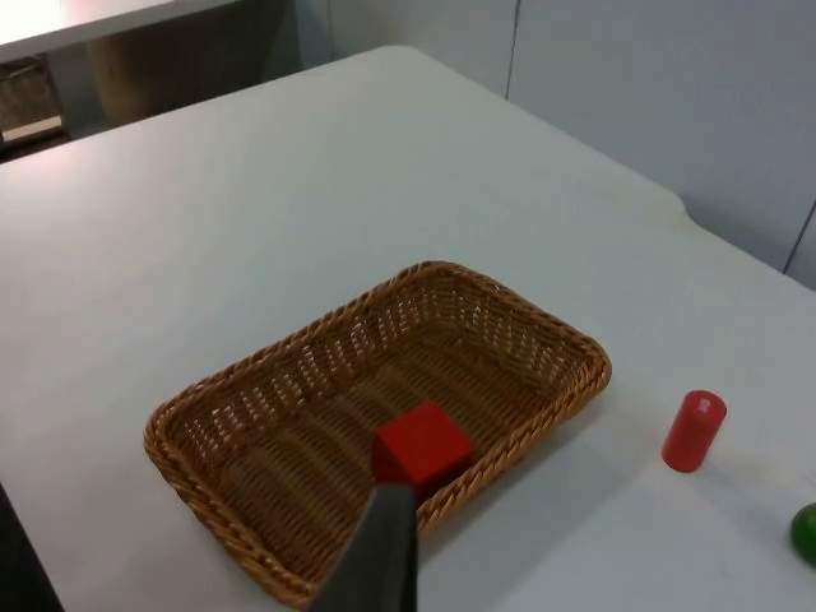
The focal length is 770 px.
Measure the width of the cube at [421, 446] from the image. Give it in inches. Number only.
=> 2.7
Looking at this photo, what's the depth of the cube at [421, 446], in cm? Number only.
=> 50.2
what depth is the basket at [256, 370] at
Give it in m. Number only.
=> 0.558
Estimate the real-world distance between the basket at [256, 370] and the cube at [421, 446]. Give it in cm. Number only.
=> 13.8
